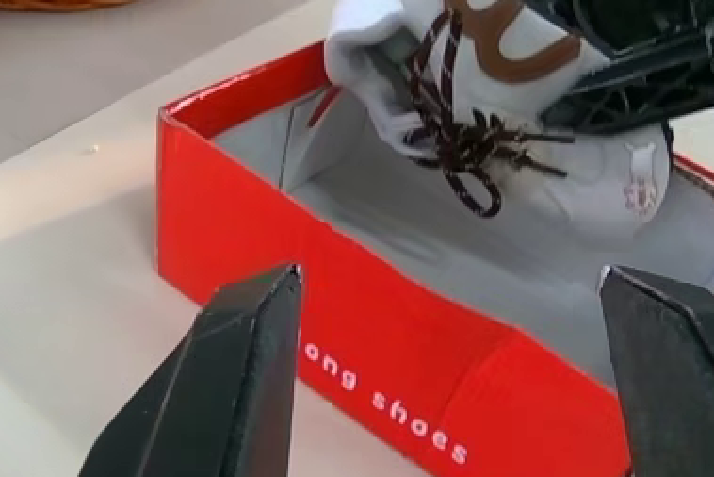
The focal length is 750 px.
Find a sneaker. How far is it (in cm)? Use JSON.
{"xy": [456, 68], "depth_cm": 28.3}
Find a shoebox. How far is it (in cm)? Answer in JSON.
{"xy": [453, 332], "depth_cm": 22.2}
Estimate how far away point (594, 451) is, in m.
0.210
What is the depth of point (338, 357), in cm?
25.2
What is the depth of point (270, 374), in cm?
7.6
